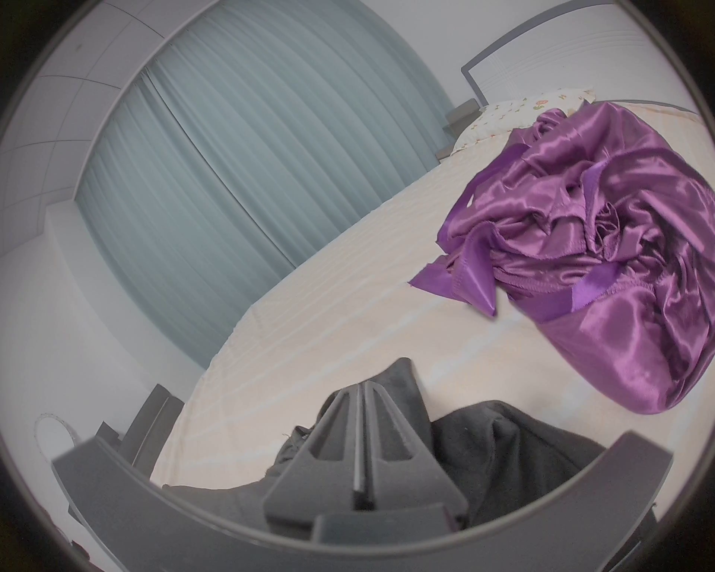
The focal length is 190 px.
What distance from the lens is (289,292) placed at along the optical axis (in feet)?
2.297

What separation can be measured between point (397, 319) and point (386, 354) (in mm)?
47

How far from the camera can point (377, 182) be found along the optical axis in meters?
1.219

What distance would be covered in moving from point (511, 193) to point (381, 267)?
250 millimetres

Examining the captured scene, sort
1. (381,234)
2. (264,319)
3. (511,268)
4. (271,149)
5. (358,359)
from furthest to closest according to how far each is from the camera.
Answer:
(271,149), (264,319), (381,234), (358,359), (511,268)

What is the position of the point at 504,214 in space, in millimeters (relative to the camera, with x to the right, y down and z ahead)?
(118, -58, 126)

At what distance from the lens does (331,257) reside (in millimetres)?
698

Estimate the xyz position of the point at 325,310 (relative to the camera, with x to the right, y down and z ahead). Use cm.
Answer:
(-6.1, 4.6, 36.5)

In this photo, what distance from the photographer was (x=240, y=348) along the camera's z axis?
21.93 inches

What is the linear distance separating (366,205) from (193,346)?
215.7 centimetres

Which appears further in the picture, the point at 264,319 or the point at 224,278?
the point at 224,278

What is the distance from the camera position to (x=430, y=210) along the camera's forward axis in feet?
1.425

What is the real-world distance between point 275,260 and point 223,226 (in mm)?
481

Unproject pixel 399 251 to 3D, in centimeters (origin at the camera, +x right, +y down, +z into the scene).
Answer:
(8.1, -6.8, 36.7)

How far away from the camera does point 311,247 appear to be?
4.368 feet

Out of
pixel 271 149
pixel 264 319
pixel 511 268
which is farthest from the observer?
pixel 271 149

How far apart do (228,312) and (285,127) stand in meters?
1.515

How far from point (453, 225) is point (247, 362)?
501 mm

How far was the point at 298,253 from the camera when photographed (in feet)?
4.392

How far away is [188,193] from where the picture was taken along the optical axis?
1075 millimetres

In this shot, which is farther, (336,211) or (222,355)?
(336,211)

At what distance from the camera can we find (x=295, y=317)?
1.440 feet

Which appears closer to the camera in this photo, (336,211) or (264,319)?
(264,319)
